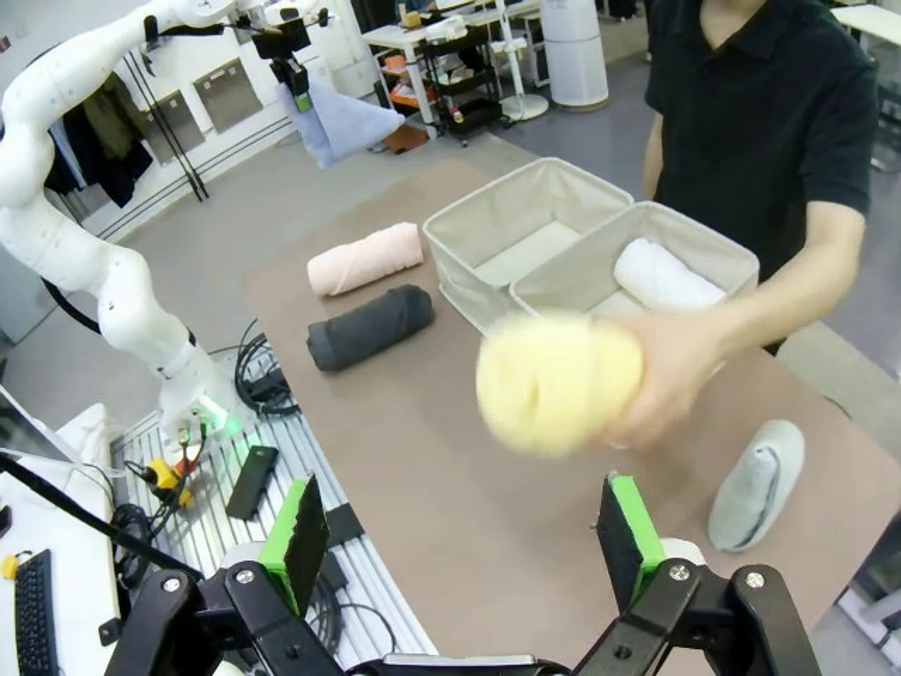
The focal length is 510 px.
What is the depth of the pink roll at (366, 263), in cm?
94.7
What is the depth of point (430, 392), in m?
0.754
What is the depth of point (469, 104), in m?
3.076
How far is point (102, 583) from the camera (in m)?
0.726
